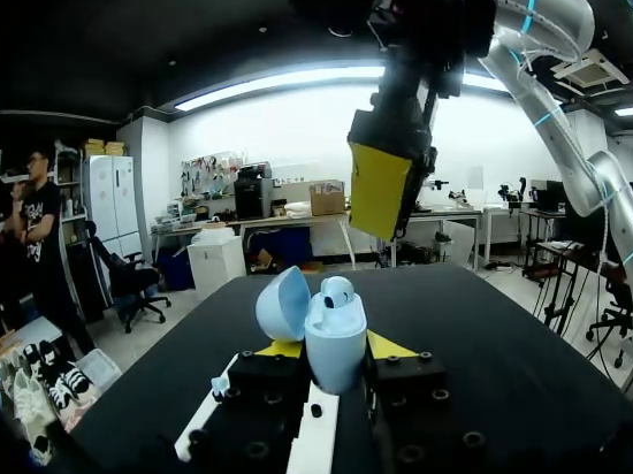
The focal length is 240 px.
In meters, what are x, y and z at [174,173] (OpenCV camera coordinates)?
(-2.316, -1.025, 3.353)

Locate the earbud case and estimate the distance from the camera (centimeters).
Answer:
(334, 341), 7.9 centimeters

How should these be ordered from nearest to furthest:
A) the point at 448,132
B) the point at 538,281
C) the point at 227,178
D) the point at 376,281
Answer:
the point at 376,281 < the point at 538,281 < the point at 448,132 < the point at 227,178

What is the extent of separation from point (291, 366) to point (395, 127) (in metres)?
0.090

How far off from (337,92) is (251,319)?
10.487 feet

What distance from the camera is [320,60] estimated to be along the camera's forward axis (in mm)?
2342

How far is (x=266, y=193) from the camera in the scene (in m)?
2.752

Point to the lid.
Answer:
(282, 302)

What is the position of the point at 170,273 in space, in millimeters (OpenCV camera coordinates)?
(-1863, 445, 2672)

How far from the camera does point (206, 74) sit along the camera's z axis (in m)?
2.529

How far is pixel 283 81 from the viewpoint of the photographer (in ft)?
8.250

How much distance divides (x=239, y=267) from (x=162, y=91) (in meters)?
2.985

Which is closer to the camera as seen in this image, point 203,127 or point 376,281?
point 376,281

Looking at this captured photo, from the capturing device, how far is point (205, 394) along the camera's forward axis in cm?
24.4

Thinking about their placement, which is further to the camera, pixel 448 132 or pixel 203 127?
pixel 203 127

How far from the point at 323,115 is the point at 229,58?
5.189 feet

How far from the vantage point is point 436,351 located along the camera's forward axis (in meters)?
0.287

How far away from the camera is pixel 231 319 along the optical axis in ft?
1.484

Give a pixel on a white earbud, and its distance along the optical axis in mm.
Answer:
(338, 291), 102 mm

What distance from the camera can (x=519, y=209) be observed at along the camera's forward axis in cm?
207.2
